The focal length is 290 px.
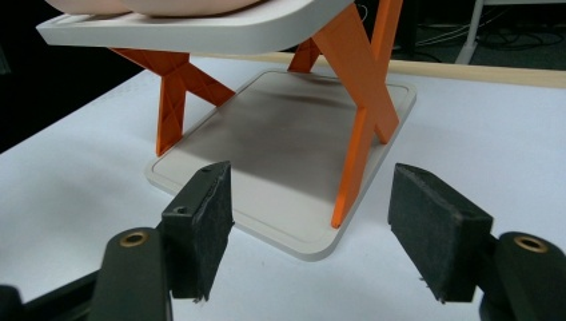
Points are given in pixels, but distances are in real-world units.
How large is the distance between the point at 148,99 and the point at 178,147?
0.195 meters

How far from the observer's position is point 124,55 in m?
0.290

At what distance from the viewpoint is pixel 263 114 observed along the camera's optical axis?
37.8cm

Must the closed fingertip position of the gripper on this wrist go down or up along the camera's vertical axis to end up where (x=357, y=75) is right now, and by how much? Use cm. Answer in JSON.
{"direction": "up", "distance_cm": 5.9}

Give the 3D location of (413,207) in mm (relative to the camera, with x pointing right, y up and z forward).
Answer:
(39, -14, 86)

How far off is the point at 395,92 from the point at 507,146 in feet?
0.428

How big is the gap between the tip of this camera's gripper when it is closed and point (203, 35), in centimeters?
7.5

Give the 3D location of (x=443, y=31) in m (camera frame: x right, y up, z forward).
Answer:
(1.091, 0.872, 1.950)

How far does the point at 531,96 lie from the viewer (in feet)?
1.023

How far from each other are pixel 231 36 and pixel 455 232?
10.2 centimetres

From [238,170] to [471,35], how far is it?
1.896 meters

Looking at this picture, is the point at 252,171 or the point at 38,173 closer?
the point at 252,171

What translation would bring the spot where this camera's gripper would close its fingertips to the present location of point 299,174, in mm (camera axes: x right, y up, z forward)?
(8, -7, 172)

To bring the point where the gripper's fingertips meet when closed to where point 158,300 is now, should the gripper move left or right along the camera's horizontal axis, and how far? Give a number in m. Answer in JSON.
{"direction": "left", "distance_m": 0.030}

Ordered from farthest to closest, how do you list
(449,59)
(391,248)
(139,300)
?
(449,59) → (391,248) → (139,300)

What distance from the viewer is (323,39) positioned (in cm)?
14.2

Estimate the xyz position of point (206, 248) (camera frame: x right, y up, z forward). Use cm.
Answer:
(-2.0, -2.3, 7.5)

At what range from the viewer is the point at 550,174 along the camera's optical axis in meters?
0.239

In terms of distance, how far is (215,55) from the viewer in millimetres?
587

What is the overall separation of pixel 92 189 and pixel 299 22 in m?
0.344

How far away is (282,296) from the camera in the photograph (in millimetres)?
210

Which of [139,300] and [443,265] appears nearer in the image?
[139,300]

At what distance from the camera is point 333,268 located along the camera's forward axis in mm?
218

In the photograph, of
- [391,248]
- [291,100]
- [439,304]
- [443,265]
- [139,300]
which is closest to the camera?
[139,300]

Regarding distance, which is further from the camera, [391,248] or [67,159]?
[67,159]

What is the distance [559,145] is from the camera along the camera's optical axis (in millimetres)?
259

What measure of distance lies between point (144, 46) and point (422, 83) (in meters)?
0.337
